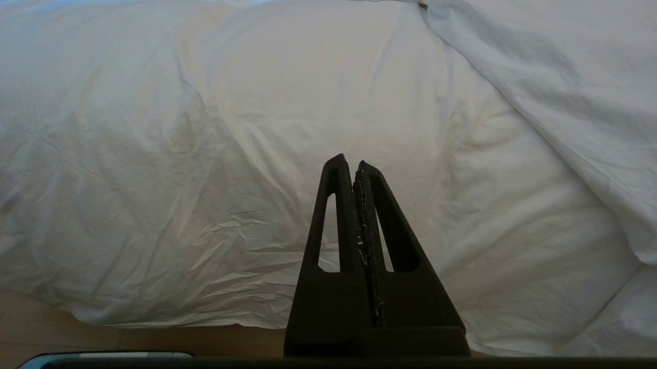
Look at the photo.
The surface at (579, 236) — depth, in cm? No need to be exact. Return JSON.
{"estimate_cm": 35}
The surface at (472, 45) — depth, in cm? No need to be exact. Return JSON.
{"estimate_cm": 39}
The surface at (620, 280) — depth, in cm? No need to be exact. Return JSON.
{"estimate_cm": 37}
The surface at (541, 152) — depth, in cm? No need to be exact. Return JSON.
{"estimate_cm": 35}
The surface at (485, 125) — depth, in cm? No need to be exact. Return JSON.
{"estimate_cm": 36}
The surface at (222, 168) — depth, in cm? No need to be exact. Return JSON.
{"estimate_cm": 40}
